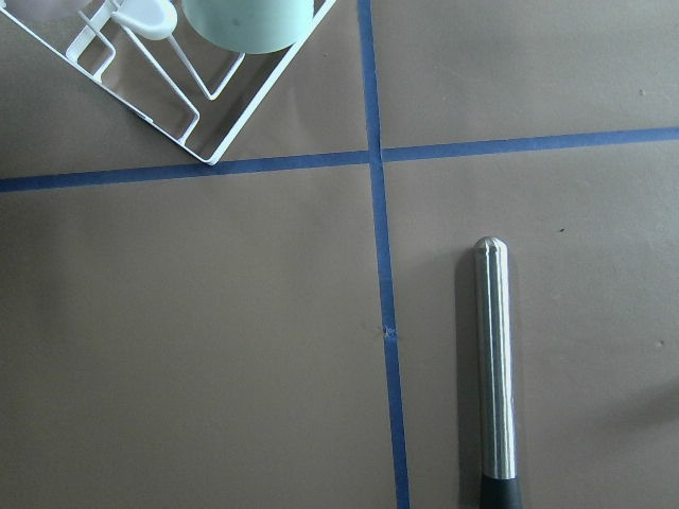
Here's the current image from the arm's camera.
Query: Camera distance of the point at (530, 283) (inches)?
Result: Looks like 14.6 inches.
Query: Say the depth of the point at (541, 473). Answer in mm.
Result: Roughly 370 millimeters from the viewpoint.
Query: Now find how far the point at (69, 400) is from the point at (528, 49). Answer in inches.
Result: Best guess: 16.9 inches.
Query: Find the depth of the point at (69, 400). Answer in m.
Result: I'd say 0.361 meters.
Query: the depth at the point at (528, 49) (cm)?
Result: 37.0 centimeters or so.
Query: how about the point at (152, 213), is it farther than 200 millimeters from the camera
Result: Yep.
